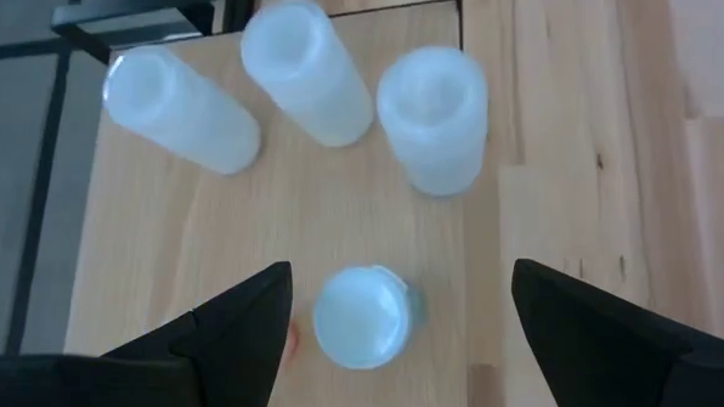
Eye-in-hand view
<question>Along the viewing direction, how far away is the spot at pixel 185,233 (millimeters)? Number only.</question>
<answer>193</answer>
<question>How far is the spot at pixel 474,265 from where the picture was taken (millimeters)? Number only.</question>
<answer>298</answer>
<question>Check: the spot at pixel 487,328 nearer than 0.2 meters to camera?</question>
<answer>no</answer>
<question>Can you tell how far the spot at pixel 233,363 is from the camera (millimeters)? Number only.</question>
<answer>70</answer>
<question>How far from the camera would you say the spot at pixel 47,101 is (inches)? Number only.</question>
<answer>62</answer>
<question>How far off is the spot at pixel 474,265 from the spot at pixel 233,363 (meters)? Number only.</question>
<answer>0.25</answer>
